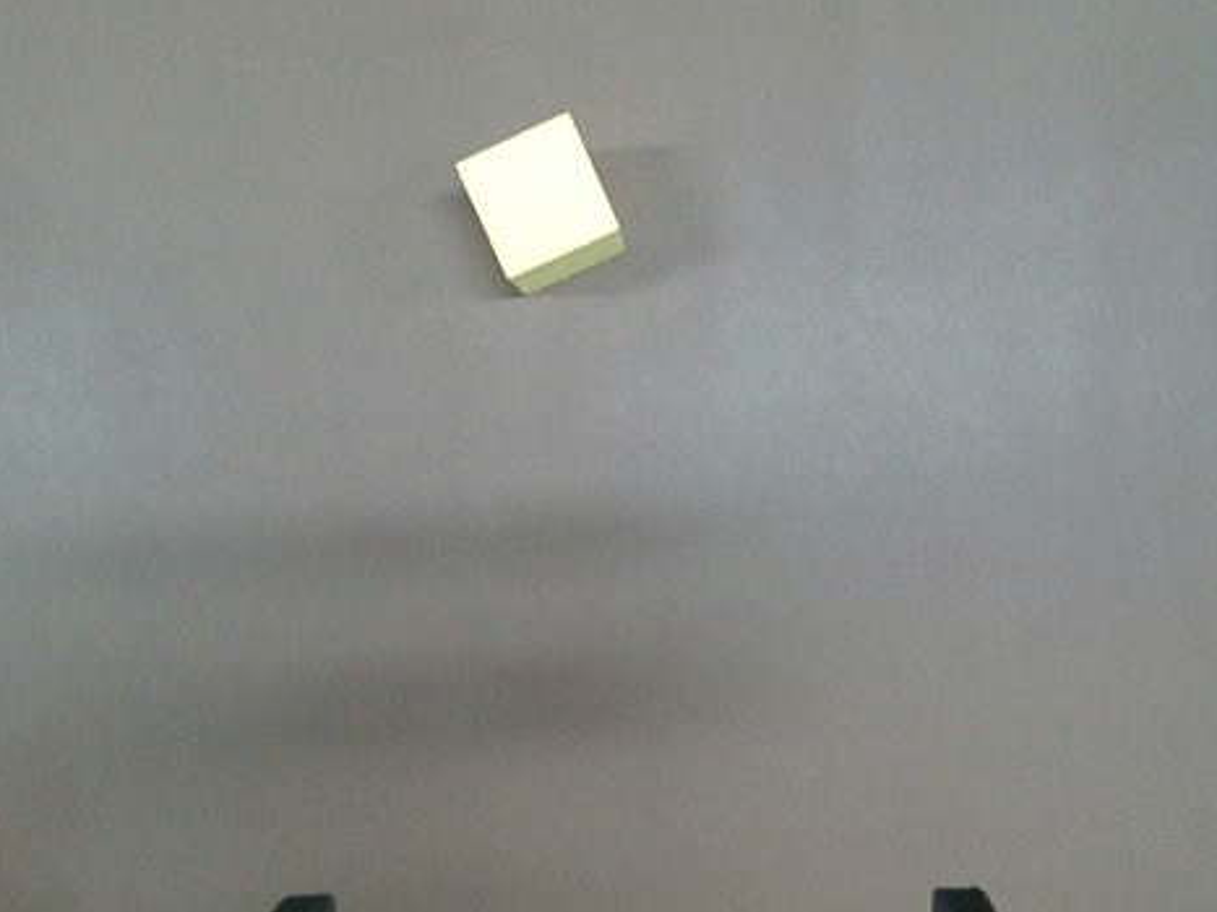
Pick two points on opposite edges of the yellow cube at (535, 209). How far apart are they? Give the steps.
Physical span: about 5.9 cm
Edges: (487, 231), (599, 180)
Span in pixels = sqrt((599 - 487)^2 + (231 - 180)^2) = 123 px
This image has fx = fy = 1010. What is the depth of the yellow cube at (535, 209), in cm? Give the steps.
Depth = focal length * physical span / span in pixels = 1010 * 5.9 / 123 = 48.4 cm
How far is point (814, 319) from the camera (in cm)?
55.1
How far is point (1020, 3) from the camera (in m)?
0.534
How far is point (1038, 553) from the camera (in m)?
0.565
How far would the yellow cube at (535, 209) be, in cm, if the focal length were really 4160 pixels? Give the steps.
Depth = focal length * physical span / span in pixels = 4160 * 5.9 / 123 = 199.5 cm
